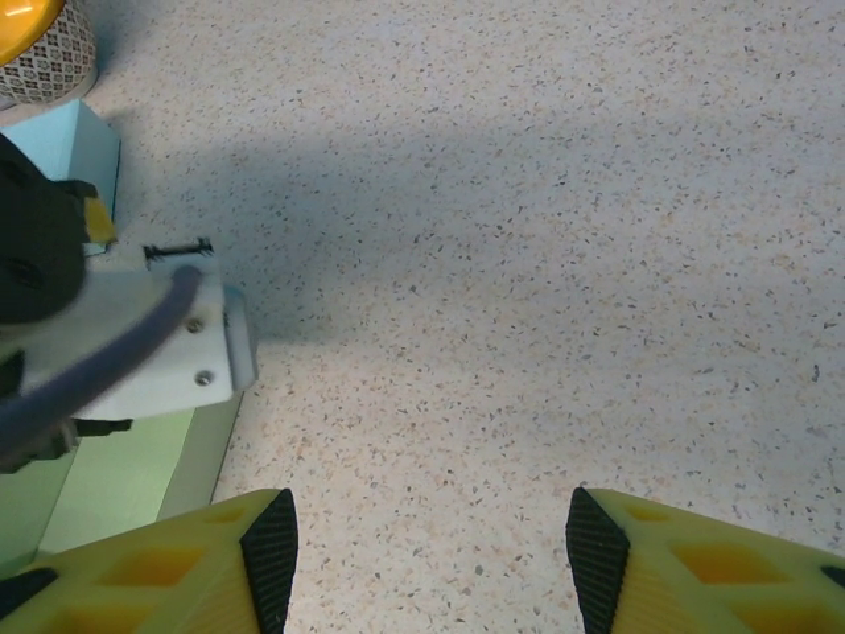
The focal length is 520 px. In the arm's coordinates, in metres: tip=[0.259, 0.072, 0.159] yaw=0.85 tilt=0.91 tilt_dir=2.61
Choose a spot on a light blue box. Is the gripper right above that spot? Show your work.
Light blue box: at (69, 141)
Where the gripper would land: (513, 540)
Gap right in the picture ~ -0.277 m
Gap up in the picture ~ 0.252 m
Picture right, in the arm's axes = (cos(yaw), sin(yaw)) = (cos(0.85), sin(0.85)) = (0.660, 0.751)
Picture up, in the arm's axes = (-sin(yaw), cos(yaw)) = (-0.751, 0.660)
Move = gap right * picture right + gap up * picture up = -0.277 * (0.660, 0.751) + 0.252 * (-0.751, 0.660) = (-0.372, -0.042) m
Target = tip + move = (0.259, 0.072) + (-0.372, -0.042) = (-0.113, 0.030) m
Distance to move = sqrt((-0.372)**2 + (-0.042)**2) = 0.374 m
Lined up (within 0.02 m)? 0.374 >= 0.02, so no
